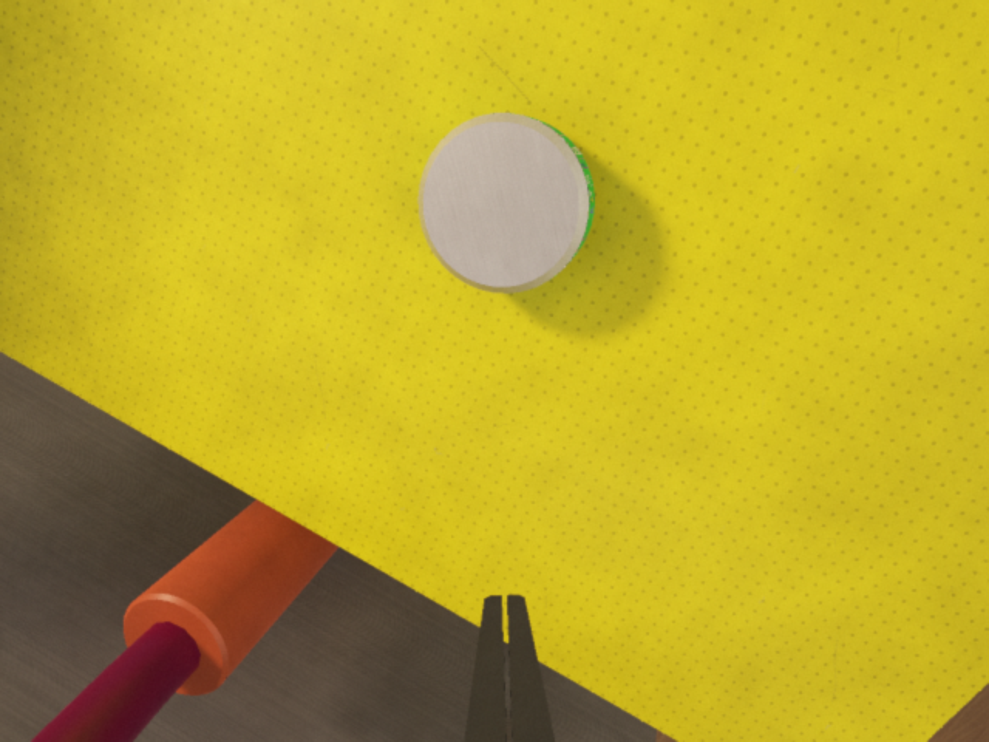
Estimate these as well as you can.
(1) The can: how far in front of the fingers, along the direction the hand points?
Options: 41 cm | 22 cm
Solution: 22 cm
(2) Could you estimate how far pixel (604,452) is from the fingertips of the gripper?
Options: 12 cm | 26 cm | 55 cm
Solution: 26 cm
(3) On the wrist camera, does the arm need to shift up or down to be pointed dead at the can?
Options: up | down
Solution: up
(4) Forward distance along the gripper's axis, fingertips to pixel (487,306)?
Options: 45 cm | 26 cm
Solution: 26 cm
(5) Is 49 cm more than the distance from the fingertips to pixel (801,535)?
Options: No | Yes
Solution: Yes
